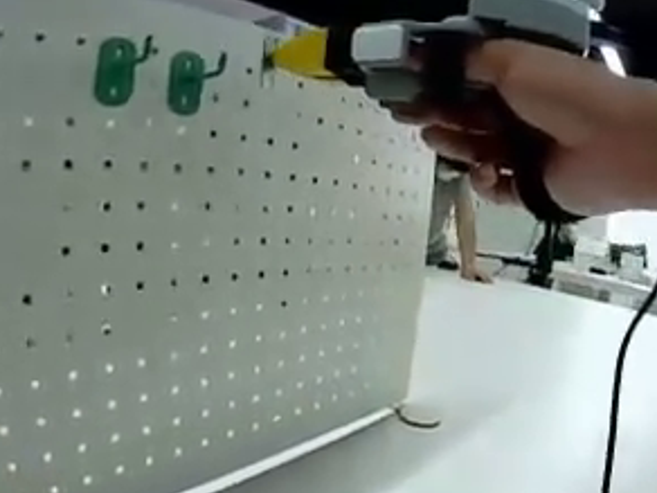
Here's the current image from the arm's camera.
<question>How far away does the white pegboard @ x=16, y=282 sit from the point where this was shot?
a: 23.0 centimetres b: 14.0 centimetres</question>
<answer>a</answer>
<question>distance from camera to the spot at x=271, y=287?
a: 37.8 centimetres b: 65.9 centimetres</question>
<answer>a</answer>
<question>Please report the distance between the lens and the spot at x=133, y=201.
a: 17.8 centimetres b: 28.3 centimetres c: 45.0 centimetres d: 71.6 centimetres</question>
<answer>b</answer>
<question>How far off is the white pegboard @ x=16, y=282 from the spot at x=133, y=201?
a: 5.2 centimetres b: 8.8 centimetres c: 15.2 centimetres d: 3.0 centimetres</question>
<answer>b</answer>
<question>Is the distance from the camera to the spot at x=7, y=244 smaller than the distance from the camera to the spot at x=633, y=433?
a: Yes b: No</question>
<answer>a</answer>
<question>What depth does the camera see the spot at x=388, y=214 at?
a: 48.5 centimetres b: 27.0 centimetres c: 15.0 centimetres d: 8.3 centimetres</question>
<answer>a</answer>
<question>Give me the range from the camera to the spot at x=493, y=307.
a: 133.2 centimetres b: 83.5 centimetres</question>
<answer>a</answer>
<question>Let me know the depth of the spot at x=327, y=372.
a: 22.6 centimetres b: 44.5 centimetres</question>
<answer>b</answer>
